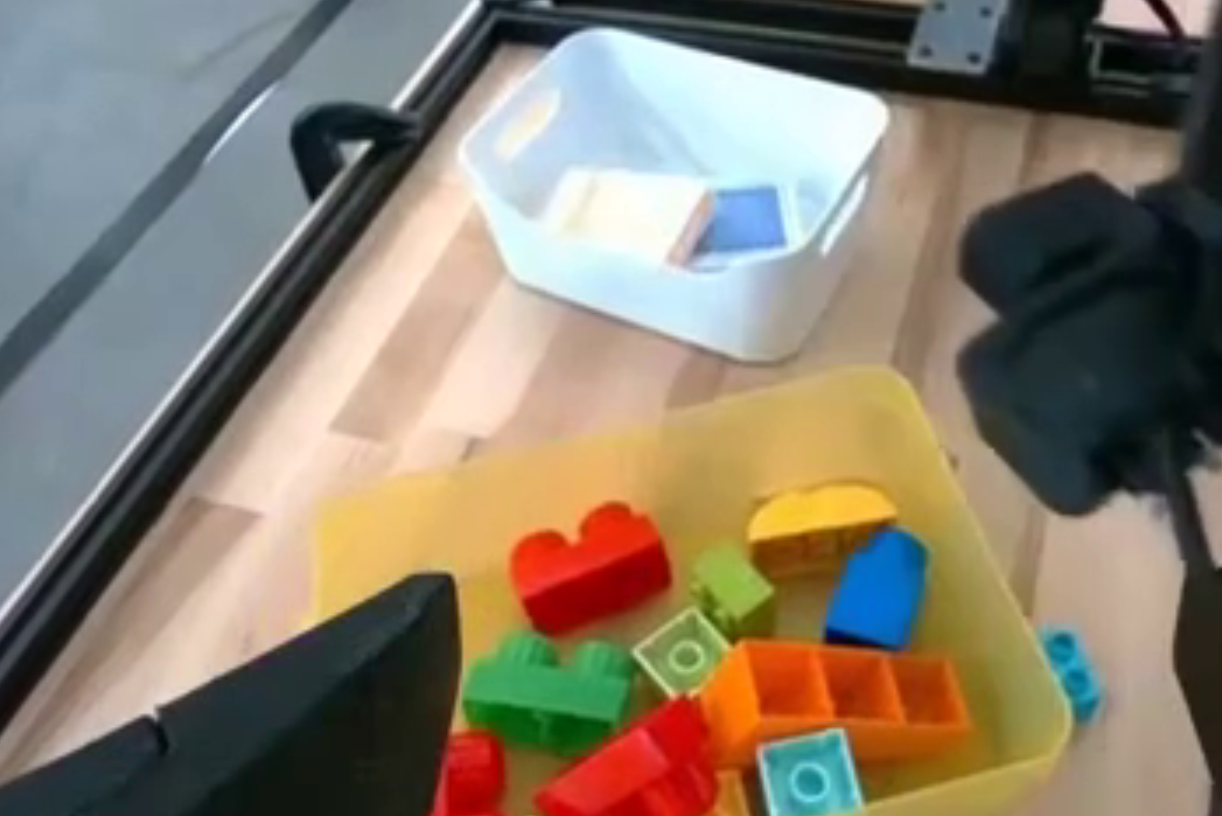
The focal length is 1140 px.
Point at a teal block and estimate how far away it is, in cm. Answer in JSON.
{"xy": [810, 789], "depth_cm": 40.1}
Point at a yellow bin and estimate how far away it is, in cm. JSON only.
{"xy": [821, 429], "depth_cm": 50.2}
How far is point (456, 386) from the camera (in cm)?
58.8
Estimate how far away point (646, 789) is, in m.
0.395
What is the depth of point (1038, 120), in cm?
70.5
